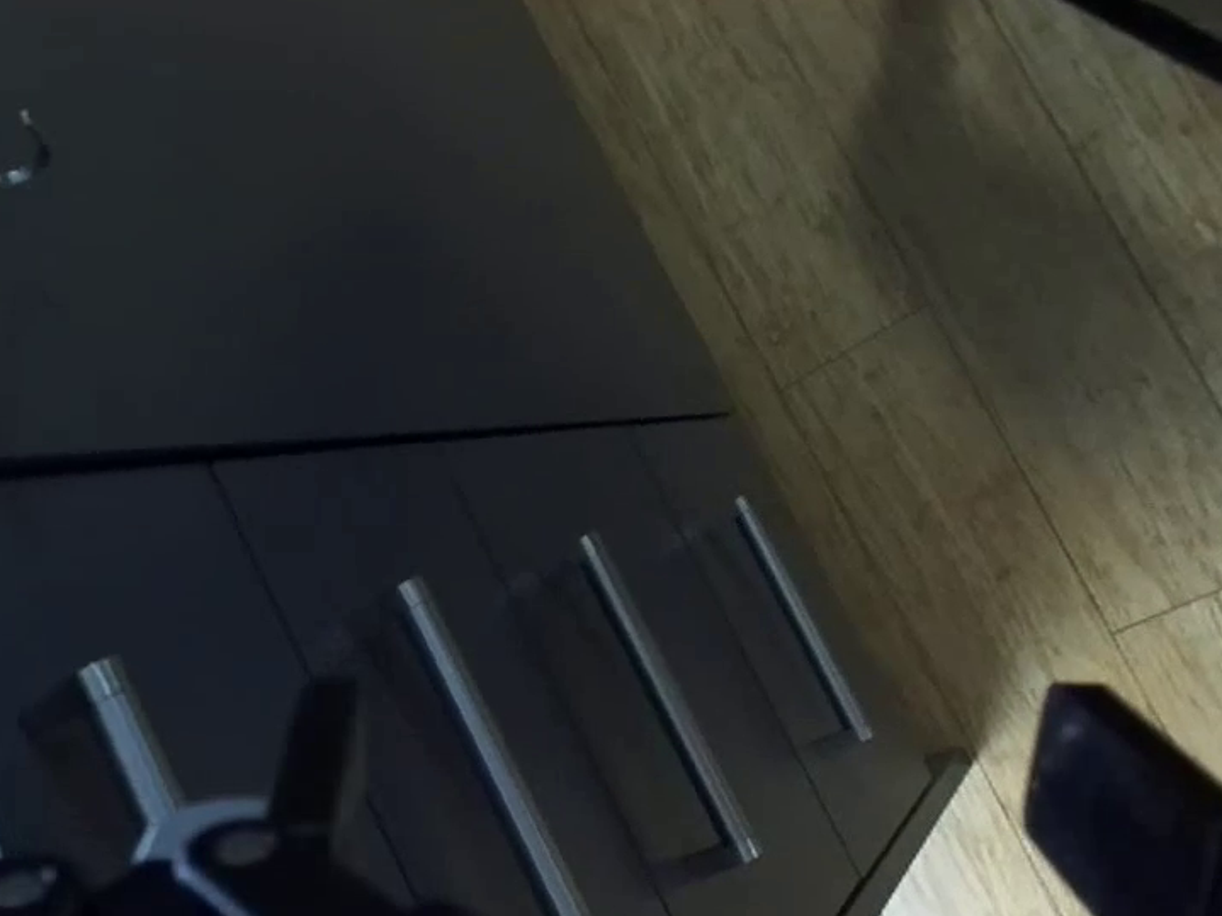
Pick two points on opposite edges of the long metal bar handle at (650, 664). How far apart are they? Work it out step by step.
Actual size ≈ 17.6 cm
Endpoints: (585, 534), (750, 860)
Apparent size = √((750 - 585)² + (860 - 534)²) = 365 px
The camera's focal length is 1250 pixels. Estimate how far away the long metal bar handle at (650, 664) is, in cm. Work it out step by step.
Distance from the camera = focal length × actual size / apparent size = 1250 × 17.6 / 365 = 60.3 cm
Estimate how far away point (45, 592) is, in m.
0.375
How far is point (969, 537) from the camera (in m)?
1.038
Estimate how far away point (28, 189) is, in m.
0.443
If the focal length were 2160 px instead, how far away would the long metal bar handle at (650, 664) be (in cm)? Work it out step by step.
Distance from the camera = focal length × actual size / apparent size = 2160 × 17.6 / 365 = 104.2 cm
